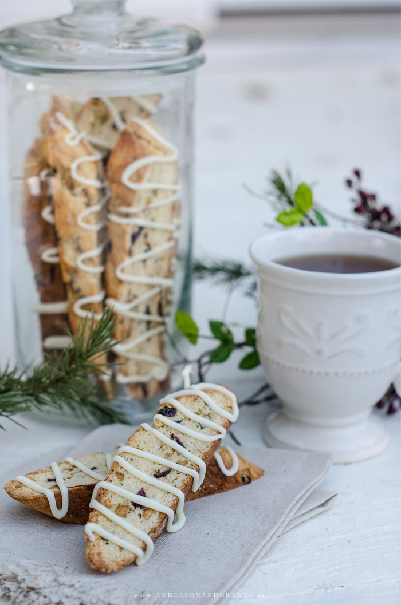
Query: In this picture, how far from the camera is the pedestal base of cup?
A: 586 mm
B: 1193 mm
C: 288 mm
Result: A
